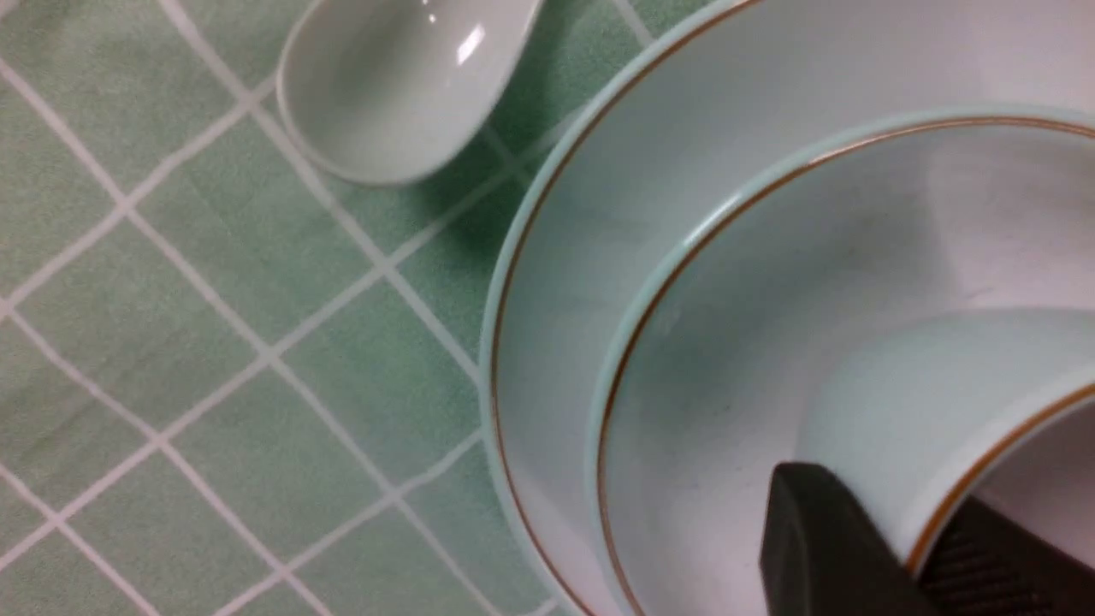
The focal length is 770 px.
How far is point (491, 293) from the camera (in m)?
0.167
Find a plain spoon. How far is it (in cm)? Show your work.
Position in the image: (397, 65)
Edges: (276, 92), (501, 92)
Size in pixels = 501 - 276 = 225 px
Real size ≈ 4.3 cm
Distance = focal length × real size / size in pixels = 770 × 4.3 / 225 = 14.7 cm
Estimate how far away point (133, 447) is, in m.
0.202
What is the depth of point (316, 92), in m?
0.153
